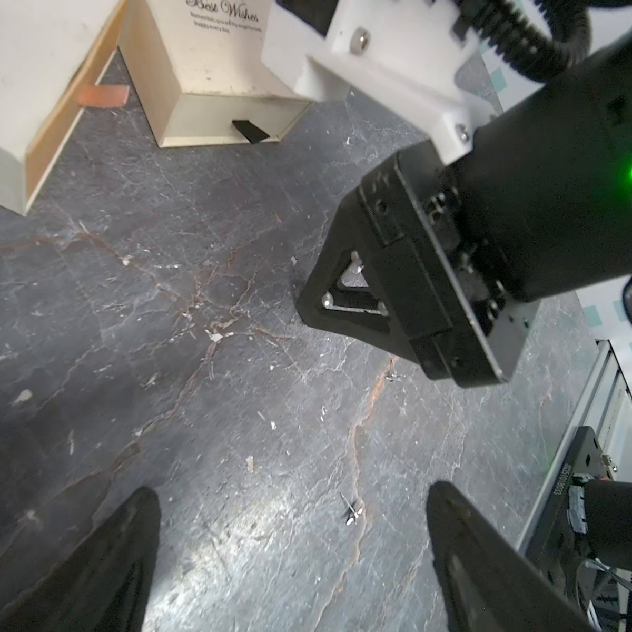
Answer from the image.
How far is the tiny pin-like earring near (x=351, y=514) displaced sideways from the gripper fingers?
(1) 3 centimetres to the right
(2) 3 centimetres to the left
(1) 3 centimetres to the right
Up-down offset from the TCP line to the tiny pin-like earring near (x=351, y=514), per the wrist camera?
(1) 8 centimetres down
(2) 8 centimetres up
(1) 8 centimetres down
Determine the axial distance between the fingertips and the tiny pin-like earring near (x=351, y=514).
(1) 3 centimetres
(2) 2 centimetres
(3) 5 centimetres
(3) 5 centimetres
